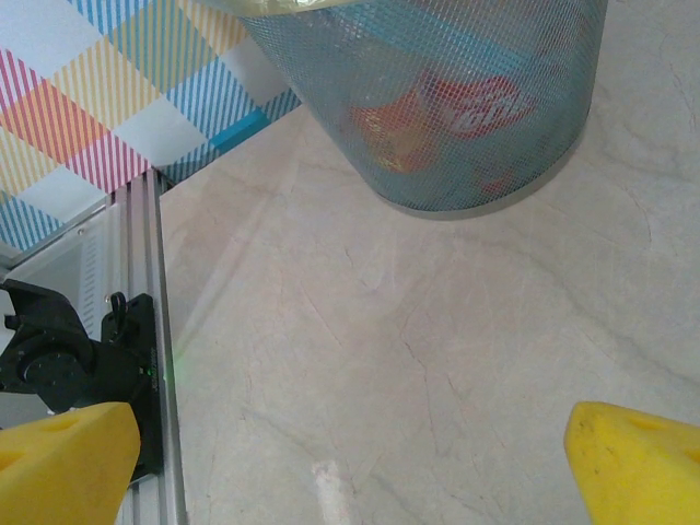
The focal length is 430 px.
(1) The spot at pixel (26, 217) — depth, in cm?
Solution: 61.4 centimeters
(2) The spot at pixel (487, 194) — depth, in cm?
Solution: 33.8 centimeters
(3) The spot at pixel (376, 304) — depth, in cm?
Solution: 36.7 centimeters
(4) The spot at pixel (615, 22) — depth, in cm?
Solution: 39.2 centimeters
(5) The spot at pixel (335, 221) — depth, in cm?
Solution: 42.7 centimeters
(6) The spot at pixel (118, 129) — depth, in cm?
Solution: 55.6 centimeters
